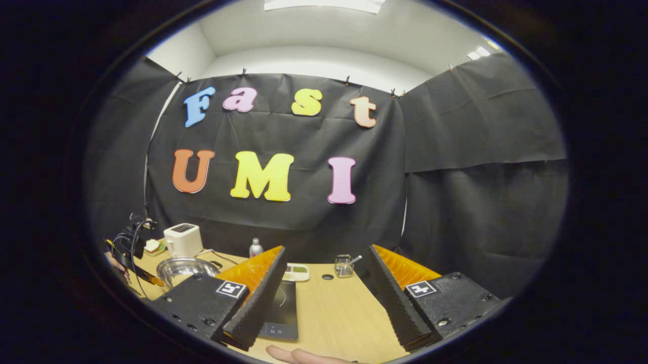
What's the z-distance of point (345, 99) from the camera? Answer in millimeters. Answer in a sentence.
Point (345, 99) has a depth from the camera of 1017 mm.
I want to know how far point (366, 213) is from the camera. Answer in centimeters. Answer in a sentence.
The z-distance from the camera to point (366, 213) is 95.4 cm.
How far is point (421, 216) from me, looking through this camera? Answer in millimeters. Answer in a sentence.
The distance from the camera to point (421, 216) is 807 mm.
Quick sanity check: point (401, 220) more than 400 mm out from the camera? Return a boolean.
true
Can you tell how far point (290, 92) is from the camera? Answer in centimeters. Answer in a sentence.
The distance from the camera to point (290, 92) is 95.9 cm.
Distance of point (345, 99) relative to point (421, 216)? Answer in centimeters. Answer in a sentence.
Measured in 3D, the distance from point (421, 216) to point (345, 99) is 101.9 cm.
